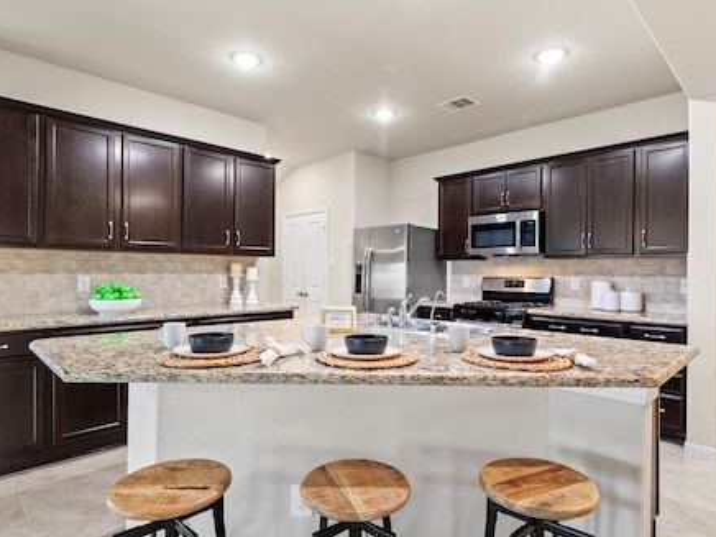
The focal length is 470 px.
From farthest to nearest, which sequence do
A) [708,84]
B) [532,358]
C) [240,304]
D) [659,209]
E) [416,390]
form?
[240,304]
[659,209]
[708,84]
[416,390]
[532,358]

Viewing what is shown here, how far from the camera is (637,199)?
377cm

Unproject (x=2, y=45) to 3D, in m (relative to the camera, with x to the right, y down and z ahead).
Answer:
(-2.33, -1.47, 3.10)

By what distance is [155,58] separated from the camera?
3274mm

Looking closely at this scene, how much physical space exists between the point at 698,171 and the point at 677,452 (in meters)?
1.95

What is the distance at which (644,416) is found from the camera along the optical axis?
1569 mm

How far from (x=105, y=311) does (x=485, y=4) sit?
125 inches

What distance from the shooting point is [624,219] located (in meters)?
3.83

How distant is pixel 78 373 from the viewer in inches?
54.0

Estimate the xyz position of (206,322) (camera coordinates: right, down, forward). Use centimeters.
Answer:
(-119, 43, 368)

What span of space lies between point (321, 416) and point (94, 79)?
328 cm

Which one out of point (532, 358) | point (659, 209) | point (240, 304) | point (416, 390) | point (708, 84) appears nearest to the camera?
point (532, 358)

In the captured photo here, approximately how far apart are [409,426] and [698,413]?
2570 millimetres

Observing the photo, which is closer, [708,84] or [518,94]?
[708,84]

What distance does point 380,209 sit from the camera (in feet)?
19.8

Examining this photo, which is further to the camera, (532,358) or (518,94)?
(518,94)

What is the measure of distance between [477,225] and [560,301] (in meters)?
1.12

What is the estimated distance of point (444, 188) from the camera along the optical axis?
5252 mm

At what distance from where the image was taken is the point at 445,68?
335 centimetres

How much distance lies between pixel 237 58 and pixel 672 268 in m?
3.86

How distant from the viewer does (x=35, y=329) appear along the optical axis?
114 inches

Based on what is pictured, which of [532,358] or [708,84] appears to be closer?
[532,358]

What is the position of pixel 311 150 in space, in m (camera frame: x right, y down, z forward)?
(-0.57, -1.44, 5.67)
